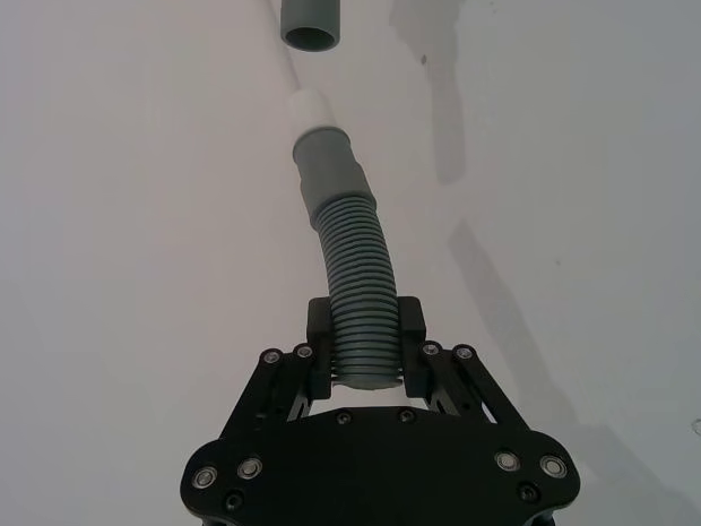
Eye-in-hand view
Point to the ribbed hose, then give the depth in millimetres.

<354, 257>, 166 millimeters

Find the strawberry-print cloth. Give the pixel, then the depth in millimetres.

I can't find the strawberry-print cloth in this picture.

